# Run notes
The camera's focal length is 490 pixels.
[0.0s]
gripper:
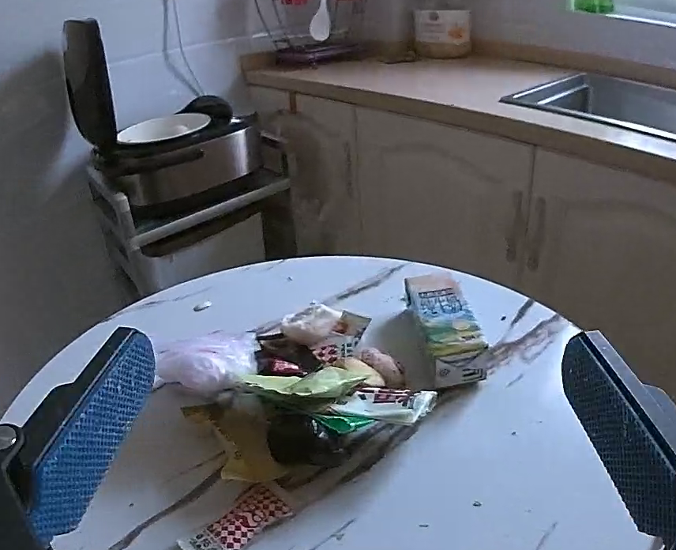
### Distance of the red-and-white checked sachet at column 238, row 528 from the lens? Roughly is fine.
The red-and-white checked sachet at column 238, row 528 is at a depth of 31 cm.

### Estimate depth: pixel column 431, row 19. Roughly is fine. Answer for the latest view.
The z-distance from the camera to pixel column 431, row 19 is 125 cm.

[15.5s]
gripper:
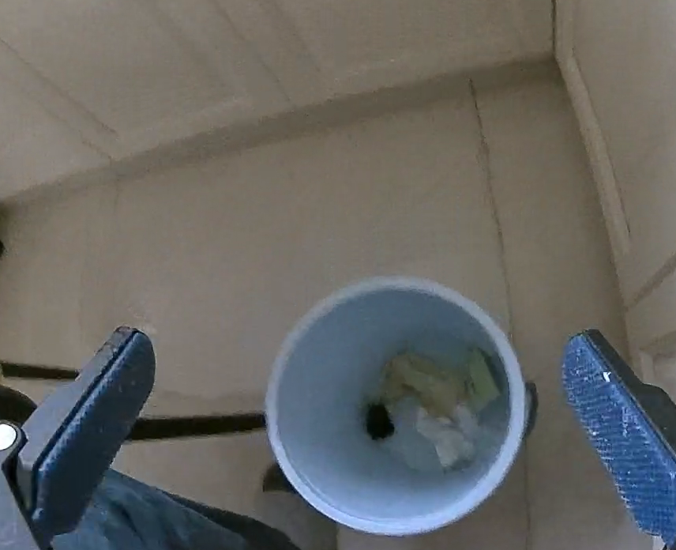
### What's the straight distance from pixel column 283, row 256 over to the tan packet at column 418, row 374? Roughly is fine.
The estimated distance from the tan packet at column 418, row 374 to pixel column 283, row 256 is 35 cm.

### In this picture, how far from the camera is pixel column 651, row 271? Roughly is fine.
The z-distance from the camera to pixel column 651, row 271 is 47 cm.

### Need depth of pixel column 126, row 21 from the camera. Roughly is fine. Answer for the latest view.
The image puts pixel column 126, row 21 at a depth of 60 cm.

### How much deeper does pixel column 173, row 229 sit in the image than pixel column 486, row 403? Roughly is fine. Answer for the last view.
Behind pixel column 486, row 403, at a greater camera distance, sits pixel column 173, row 229, by 37 cm.

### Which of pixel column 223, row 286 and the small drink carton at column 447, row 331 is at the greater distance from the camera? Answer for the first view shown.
Of pixel column 223, row 286 and the small drink carton at column 447, row 331, the more remote from the camera is pixel column 223, row 286.

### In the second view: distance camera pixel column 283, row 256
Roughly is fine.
The distance between the lens and pixel column 283, row 256 is 87 cm.

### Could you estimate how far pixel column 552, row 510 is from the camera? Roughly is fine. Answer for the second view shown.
The distance between the lens and pixel column 552, row 510 is 62 cm.

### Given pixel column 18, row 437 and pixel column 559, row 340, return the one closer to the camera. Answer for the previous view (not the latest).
Between pixel column 18, row 437 and pixel column 559, row 340, the lens is nearest to pixel column 18, row 437.

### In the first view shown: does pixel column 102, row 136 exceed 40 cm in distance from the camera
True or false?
true

